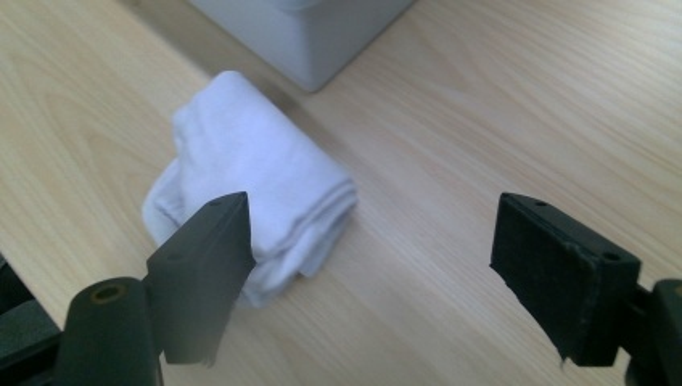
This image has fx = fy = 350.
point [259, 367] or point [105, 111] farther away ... Point [105, 111].
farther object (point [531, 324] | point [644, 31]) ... Point [644, 31].
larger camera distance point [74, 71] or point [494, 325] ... Point [74, 71].
